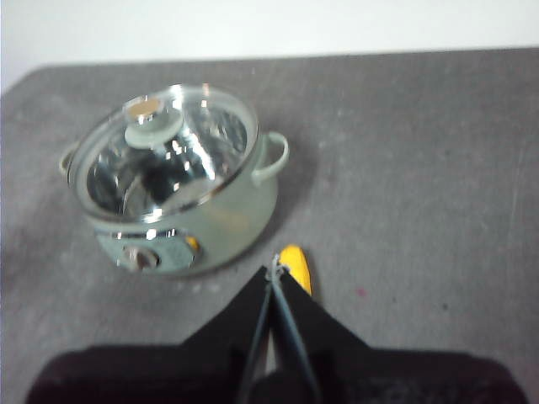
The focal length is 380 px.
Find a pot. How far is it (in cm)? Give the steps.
Pixel: (228, 219)
Edges: (93, 227), (270, 131)
Apparent size = sqrt((270 - 93)^2 + (227 - 131)^2) = 201 px
Physical size ≈ 22.7 cm
Depth = focal length * physical size / apparent size = 380 * 22.7 / 201 = 42.9 cm
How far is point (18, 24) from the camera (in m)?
0.911
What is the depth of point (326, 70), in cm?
73.6
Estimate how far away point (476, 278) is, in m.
0.422
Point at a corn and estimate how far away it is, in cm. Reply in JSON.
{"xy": [296, 266], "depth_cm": 43.5}
